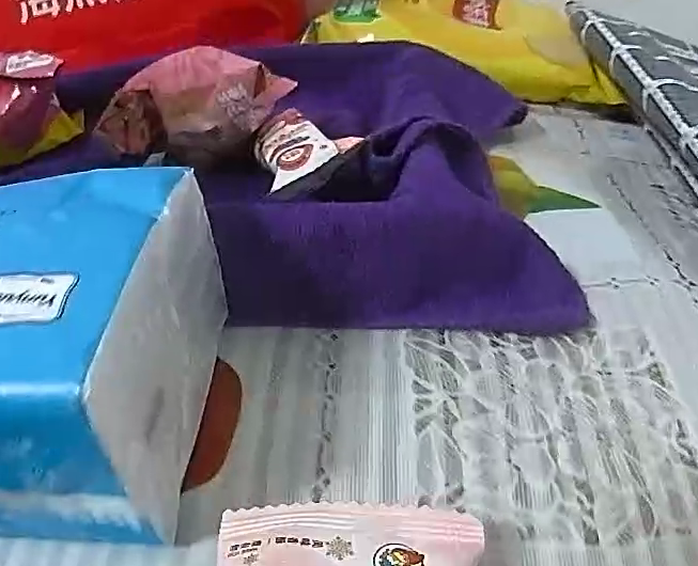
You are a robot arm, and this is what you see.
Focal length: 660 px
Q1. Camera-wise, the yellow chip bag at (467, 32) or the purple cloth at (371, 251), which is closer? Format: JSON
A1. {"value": "purple cloth"}

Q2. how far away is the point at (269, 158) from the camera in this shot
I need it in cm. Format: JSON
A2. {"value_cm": 23.9}

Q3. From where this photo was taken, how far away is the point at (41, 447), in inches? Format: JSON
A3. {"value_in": 4.4}

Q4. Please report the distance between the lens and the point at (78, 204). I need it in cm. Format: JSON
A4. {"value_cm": 14.9}

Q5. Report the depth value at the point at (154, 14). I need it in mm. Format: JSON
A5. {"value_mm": 351}

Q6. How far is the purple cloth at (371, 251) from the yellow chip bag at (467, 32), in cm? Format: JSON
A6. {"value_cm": 24.3}

